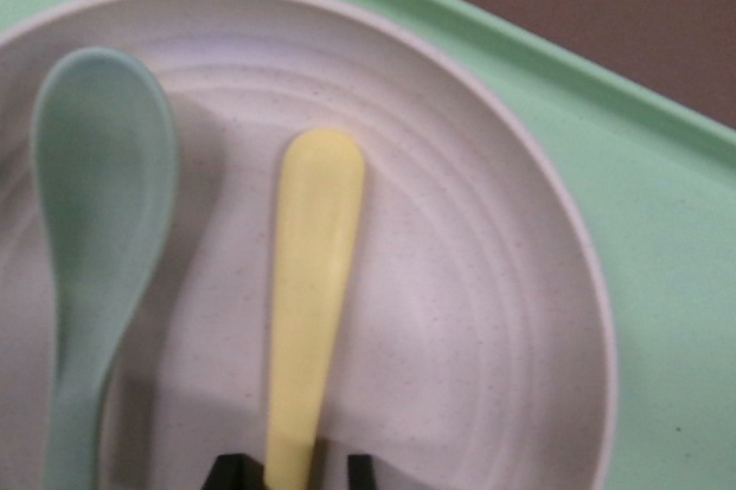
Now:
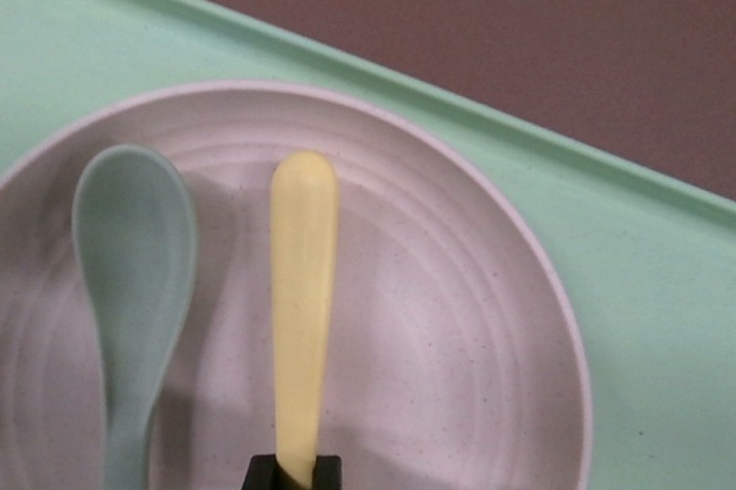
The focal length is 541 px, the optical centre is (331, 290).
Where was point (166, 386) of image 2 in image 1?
[129, 339]
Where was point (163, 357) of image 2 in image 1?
[127, 305]
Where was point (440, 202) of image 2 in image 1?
[463, 156]
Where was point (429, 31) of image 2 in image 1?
out of view
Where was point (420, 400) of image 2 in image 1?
[418, 381]
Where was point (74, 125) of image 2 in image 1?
[39, 17]
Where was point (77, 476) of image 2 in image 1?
[20, 434]
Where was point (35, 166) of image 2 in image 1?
out of view
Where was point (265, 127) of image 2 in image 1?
[268, 47]
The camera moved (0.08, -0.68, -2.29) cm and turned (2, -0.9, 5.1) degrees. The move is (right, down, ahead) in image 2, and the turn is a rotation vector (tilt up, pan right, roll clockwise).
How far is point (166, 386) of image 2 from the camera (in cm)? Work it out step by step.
Same point in image 1: (129, 339)
Lens distortion: small
Without the rotation = (129, 339) rotated by (-2, 0.9, -5.1) degrees = (144, 375)
Parallax in x = 144 - 166 = -22 px
Pixels from centre = 144 - 331 = -187 px
Depth = (focal length × move right - pixels from centre × move ahead) / parallax = (541 × 0.08 - (-187) × (-2.29)) / (-22) = (43.28 - 428.23) / (-22) = -384.95 / (-22) = 17.5 cm
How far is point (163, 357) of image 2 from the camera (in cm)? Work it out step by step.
Same point in image 1: (127, 305)
Lens distortion: small
Without the rotation = (127, 305) rotated by (-2, 0.9, -5.1) degrees = (139, 341)
Parallax in x = 139 - 163 = -24 px
Pixels from centre = 139 - 331 = -192 px
Depth = (focal length × move right - pixels from centre × move ahead) / parallax = (541 × 0.08 - (-192) × (-2.29)) / (-24) = (43.28 - 439.68) / (-24) = -396.4 / (-24) = 16.5 cm
